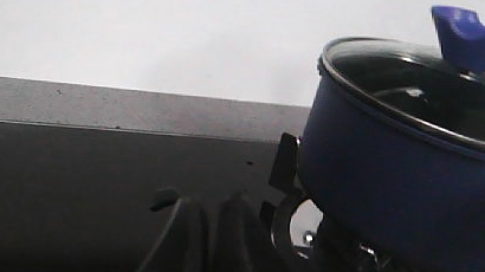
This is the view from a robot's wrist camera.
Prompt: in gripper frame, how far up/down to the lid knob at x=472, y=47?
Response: 3.2 cm down

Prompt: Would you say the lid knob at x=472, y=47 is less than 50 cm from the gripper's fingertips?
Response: yes

